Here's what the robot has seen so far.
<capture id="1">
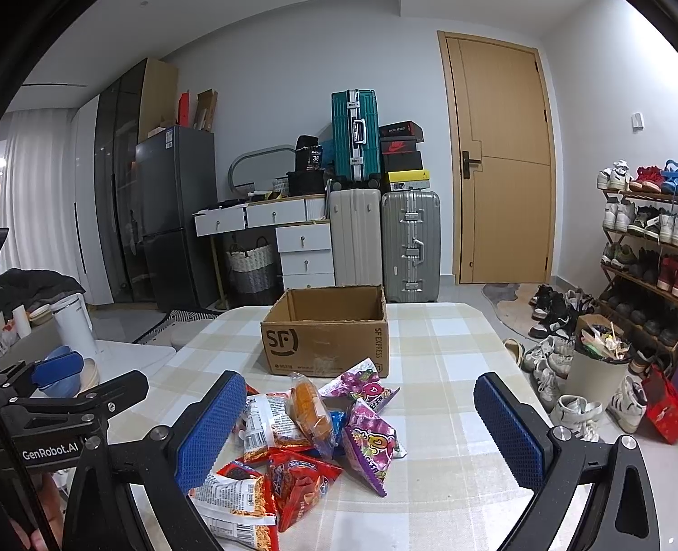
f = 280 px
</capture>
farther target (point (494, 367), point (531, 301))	Point (531, 301).
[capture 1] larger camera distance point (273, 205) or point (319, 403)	Point (273, 205).
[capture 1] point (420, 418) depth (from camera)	14 inches.
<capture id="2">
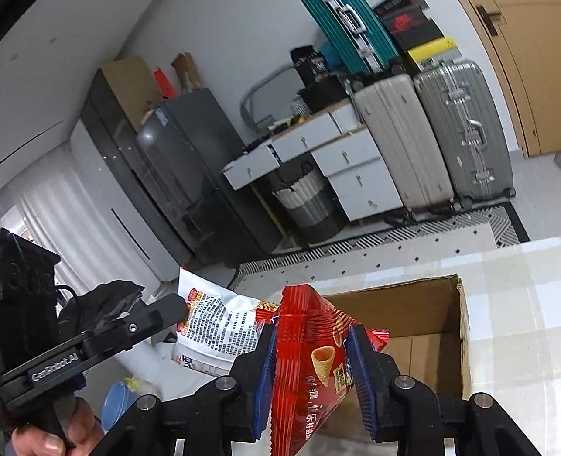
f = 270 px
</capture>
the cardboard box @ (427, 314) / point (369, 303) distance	3 inches.
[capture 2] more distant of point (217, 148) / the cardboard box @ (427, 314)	Point (217, 148).
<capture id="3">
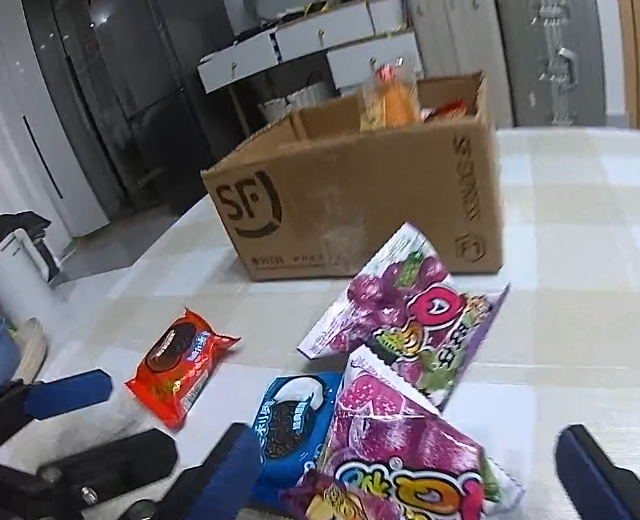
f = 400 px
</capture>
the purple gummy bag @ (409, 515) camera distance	4 inches.
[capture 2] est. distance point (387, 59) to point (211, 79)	68 inches.
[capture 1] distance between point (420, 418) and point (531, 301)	89 inches.
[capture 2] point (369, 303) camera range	14 inches.
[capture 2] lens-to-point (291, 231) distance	96 inches.
